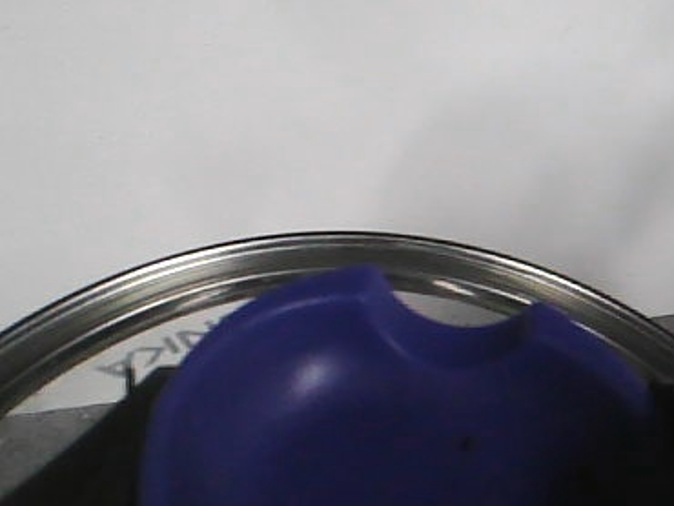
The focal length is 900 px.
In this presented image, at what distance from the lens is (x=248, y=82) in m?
0.364

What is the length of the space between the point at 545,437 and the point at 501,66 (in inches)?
12.04

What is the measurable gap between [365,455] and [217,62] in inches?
10.90

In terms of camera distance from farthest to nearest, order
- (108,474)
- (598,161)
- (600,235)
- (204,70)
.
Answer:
(600,235) → (598,161) → (204,70) → (108,474)

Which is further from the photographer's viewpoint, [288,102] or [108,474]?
[288,102]

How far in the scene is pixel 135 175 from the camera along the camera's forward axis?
1.251 ft

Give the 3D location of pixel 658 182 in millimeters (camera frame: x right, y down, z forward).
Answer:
(166, -36, 450)

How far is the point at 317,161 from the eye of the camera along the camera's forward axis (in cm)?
39.6

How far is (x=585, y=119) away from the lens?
16.27 inches

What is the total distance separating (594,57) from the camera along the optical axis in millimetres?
392

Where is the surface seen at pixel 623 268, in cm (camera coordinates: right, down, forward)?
(15.8, 0.9, 48.5)

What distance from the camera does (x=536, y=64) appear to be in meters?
0.388

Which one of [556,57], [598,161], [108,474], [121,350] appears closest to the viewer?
[108,474]

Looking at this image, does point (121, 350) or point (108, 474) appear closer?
point (108, 474)

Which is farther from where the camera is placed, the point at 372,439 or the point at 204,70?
the point at 204,70

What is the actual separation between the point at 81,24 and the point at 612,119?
0.788 ft

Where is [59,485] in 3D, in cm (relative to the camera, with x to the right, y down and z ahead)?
(-2.4, 2.0, 8.4)

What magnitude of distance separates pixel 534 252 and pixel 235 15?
0.205 meters

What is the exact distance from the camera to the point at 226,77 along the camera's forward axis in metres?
0.361

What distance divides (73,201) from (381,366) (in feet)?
0.991

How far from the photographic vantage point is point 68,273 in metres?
0.407

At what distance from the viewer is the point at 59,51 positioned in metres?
0.340
